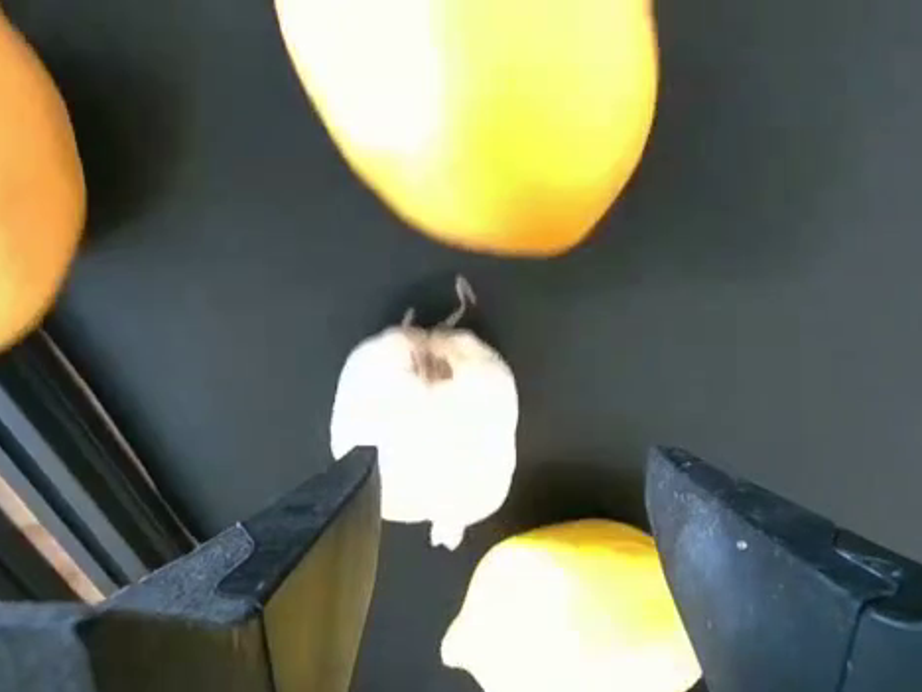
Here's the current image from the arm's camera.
Relative to the gripper, the metal rail @ [2, 454] is on the left.
The left/right displacement of the white garlic bulb @ [424, 418] relative to the tool tip is 1.7cm left.
The fingertips would draw level with the metal rail @ [2, 454] after a forward move of 4.4cm.
The white garlic bulb @ [424, 418] lies ahead of the gripper tips, along the gripper axis, by 2.4cm.
